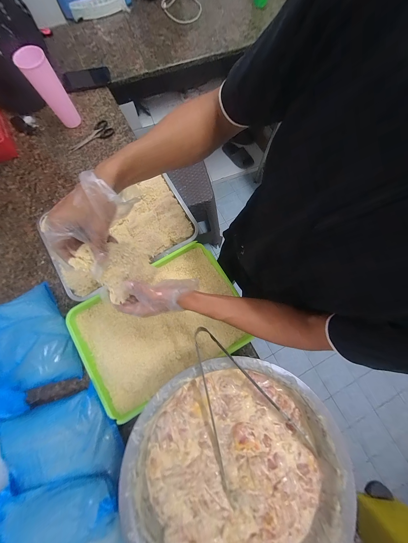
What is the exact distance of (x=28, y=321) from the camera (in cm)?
43.6

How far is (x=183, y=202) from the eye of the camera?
544 mm

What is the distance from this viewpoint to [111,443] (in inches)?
16.45

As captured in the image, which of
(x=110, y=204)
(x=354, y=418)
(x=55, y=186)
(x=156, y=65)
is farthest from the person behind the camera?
(x=354, y=418)

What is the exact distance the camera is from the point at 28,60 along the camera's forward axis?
48.6 cm

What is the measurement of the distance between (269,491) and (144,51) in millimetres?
1344

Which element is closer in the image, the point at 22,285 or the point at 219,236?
the point at 22,285

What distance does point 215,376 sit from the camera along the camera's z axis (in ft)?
1.403

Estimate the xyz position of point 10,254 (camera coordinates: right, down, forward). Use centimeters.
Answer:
(-56.0, -4.9, 55.8)

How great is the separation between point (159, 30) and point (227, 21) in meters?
0.276

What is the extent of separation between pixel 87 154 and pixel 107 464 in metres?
0.839

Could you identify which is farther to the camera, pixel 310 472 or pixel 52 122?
pixel 52 122

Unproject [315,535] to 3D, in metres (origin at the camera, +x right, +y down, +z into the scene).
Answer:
(0.206, 0.491, 0.356)

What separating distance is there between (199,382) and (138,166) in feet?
1.408

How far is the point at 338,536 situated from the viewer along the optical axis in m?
0.336

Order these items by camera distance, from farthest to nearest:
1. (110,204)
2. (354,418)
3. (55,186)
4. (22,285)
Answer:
(354,418), (55,186), (22,285), (110,204)

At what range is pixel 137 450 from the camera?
1.164 feet

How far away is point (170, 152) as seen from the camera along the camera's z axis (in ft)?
1.012

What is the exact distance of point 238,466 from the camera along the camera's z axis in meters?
0.394

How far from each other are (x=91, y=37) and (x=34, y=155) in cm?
54.0

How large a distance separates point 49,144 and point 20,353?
652 millimetres

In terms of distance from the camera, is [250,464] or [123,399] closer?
[250,464]

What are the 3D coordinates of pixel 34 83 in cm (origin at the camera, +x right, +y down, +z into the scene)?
(-47.0, -52.3, 53.4)
